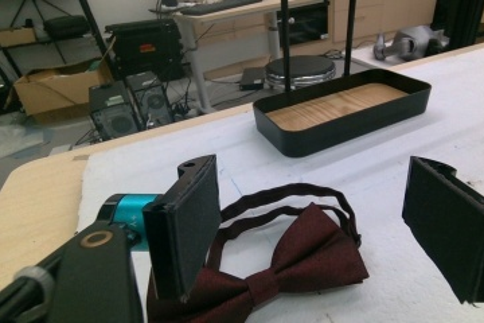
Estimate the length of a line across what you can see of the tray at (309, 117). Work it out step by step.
True span ≈ 20.9 cm
Edge pixels: (261, 133), (430, 88)
Span in the image = √((430 - 261)² + (133 - 88)²) = 175 px
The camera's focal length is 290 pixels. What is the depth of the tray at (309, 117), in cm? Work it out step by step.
Distance from the camera = focal length × true span / span in the image = 290 × 20.9 / 175 = 34.6 cm
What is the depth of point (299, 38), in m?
2.747
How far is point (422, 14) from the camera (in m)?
3.210
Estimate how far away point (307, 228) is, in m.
0.185
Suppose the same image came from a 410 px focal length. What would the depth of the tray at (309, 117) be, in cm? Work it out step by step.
Distance from the camera = focal length × true span / span in the image = 410 × 20.9 / 175 = 49.0 cm
